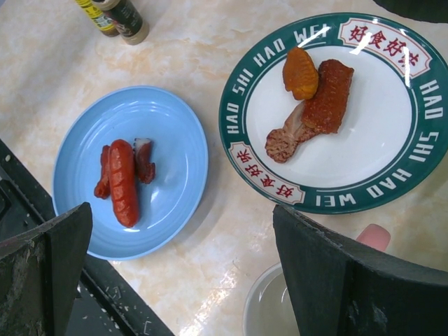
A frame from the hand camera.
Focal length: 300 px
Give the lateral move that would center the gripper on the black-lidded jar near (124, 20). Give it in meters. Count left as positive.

0.076

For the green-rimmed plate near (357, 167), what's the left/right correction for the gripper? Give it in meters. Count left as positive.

-0.154

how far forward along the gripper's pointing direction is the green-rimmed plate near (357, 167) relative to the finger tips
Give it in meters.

0.095

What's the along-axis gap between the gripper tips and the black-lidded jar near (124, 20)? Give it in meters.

0.303

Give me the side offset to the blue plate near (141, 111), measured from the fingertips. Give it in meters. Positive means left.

0.055

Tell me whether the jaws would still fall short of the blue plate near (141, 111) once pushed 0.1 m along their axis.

yes

